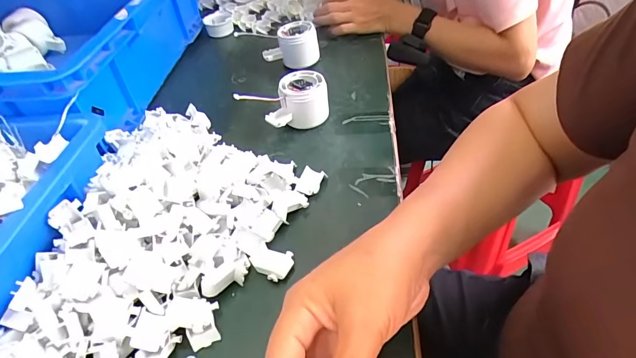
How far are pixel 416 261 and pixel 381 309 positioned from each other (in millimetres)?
43

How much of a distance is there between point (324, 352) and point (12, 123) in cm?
37.9

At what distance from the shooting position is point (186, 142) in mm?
448

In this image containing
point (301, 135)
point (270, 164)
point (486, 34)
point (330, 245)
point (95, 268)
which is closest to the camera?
point (95, 268)

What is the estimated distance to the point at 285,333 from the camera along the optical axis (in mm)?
215

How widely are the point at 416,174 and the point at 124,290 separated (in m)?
0.776

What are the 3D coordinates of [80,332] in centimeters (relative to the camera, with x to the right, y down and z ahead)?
(-16.9, 10.9, 27.4)

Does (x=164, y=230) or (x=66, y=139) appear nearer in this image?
(x=164, y=230)

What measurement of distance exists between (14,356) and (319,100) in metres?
0.352

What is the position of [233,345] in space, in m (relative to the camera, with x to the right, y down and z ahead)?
(-0.065, 0.128, 0.296)

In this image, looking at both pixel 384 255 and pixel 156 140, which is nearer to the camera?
pixel 384 255

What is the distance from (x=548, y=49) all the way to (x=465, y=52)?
200 mm

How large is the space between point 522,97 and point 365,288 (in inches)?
9.54

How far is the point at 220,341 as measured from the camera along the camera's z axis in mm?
296

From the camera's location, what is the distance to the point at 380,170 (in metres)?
0.412

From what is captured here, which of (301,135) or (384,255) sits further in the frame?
(301,135)

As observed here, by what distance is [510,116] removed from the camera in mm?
332

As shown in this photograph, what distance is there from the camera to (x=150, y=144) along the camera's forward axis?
409 millimetres

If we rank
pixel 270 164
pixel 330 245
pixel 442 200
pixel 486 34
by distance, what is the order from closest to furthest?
pixel 442 200
pixel 330 245
pixel 270 164
pixel 486 34

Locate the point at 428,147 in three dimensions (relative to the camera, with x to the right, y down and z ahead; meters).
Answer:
(0.244, -0.068, 0.848)

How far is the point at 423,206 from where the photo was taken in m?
0.258

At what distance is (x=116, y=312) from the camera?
0.292 metres

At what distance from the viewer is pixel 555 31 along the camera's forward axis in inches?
26.30
